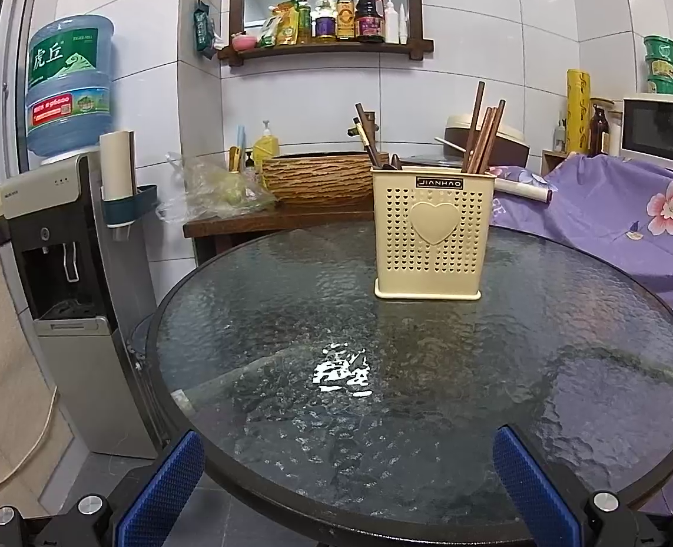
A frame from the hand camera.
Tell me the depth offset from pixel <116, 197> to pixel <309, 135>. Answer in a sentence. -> The offset in depth of pixel <309, 135> relative to pixel <116, 197> is 54.9 cm.
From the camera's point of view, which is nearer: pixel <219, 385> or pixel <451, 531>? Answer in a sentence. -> The nearer to the camera, of pixel <219, 385> and pixel <451, 531>, is pixel <451, 531>.
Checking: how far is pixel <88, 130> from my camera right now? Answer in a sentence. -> The estimated depth of pixel <88, 130> from the camera is 73.7 cm.
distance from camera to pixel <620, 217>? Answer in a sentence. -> Pixel <620, 217> sits 78.6 cm from the camera.
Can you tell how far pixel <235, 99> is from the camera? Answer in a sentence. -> Relative to the camera, pixel <235, 99> sits at a depth of 124.2 cm.
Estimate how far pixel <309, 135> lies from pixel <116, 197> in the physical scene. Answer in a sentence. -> distance from pixel <116, 197> to pixel <309, 135> is roughly 76.7 cm
